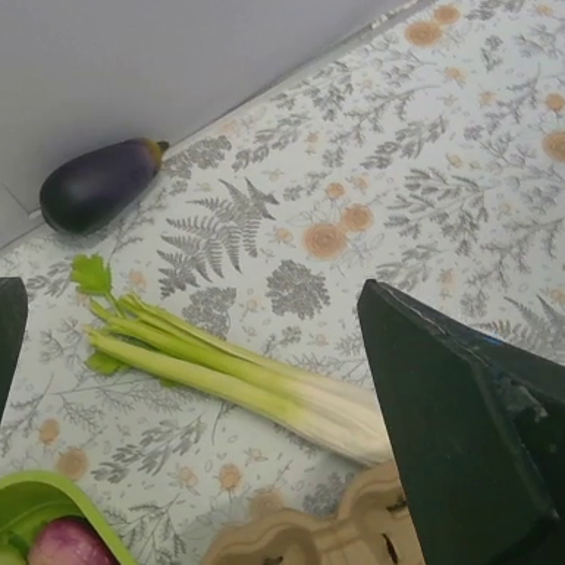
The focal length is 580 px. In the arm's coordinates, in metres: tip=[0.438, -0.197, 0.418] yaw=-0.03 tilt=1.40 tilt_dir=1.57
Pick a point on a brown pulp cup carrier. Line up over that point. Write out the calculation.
Brown pulp cup carrier: pixel (372, 533)
Going straight down, the gripper lands at: (264, 472)
Gap right in the image ~ 0.078 m
Gap up in the image ~ -0.047 m
Image right, in the arm's axes = (cos(yaw), sin(yaw)) = (cos(-0.03), sin(-0.03)) = (1.000, -0.030)
Image up, in the arm's axes = (-sin(yaw), cos(yaw)) = (0.030, 1.000)
Move = gap right * image right + gap up * image up = 0.078 * (1.000, -0.030) + (-0.047) * (0.030, 1.000) = (0.077, -0.049) m
New position = tip + move = (0.438, -0.197) + (0.077, -0.049) = (0.515, -0.246) m
Distance to move = sqrt(0.077**2 + (-0.049)**2) = 0.091 m
Lined up to begin with (within 0.02 m)? 0.091 >= 0.02, so no
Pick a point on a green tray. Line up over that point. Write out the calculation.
Green tray: pixel (19, 504)
Going straight down, the gripper lands at: (264, 472)
Gap right in the image ~ -0.203 m
Gap up in the image ~ -0.027 m
Image right, in the arm's axes = (cos(yaw), sin(yaw)) = (cos(-0.03), sin(-0.03)) = (1.000, -0.030)
Image up, in the arm's axes = (-sin(yaw), cos(yaw)) = (0.030, 1.000)
Move = gap right * image right + gap up * image up = -0.203 * (1.000, -0.030) + (-0.027) * (0.030, 1.000) = (-0.204, -0.021) m
New position = tip + move = (0.438, -0.197) + (-0.204, -0.021) = (0.234, -0.218) m
Distance to move = sqrt((-0.204)**2 + (-0.021)**2) = 0.205 m
Lined up to begin with (within 0.02 m)? 0.205 >= 0.02, so no
